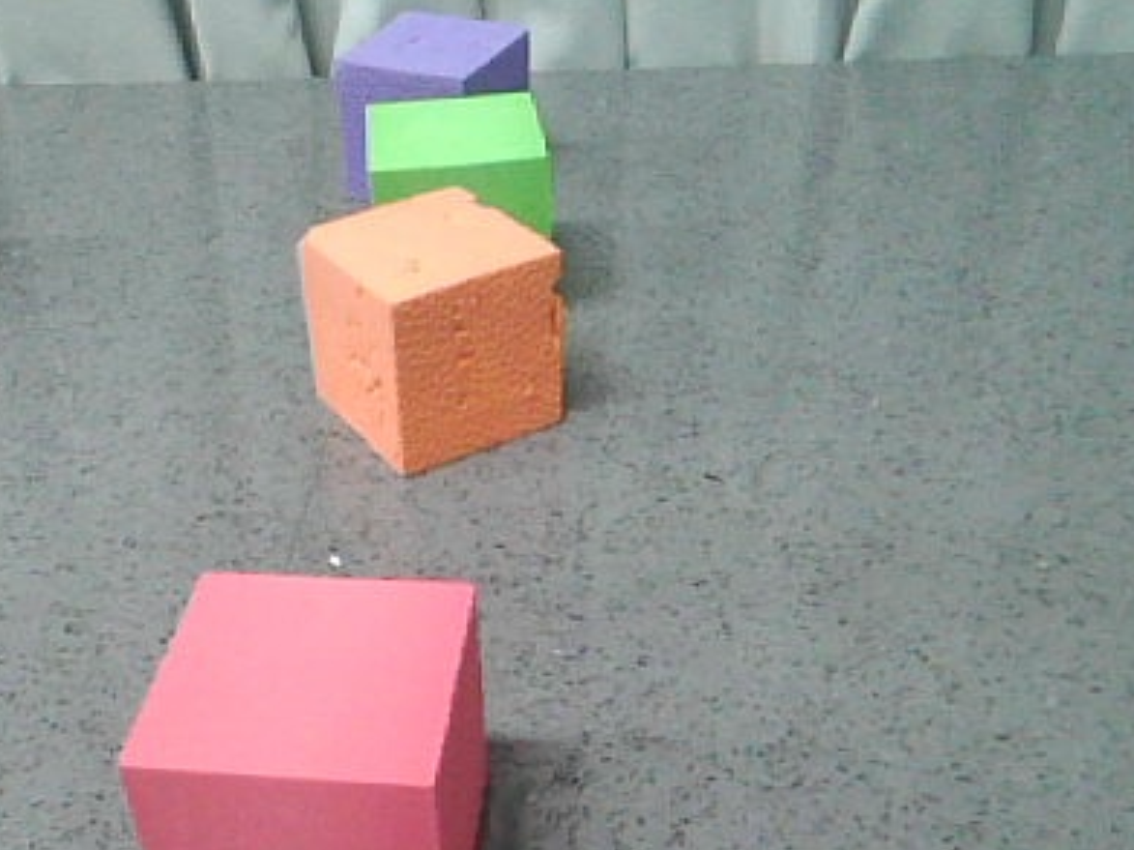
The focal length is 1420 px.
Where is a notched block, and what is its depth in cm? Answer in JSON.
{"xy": [433, 306], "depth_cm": 41.5}
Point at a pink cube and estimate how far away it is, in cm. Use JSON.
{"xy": [305, 761], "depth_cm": 27.0}
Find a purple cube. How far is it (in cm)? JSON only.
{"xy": [427, 53], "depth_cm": 57.4}
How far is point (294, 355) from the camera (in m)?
0.51
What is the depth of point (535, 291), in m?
0.43
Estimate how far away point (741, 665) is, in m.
0.37
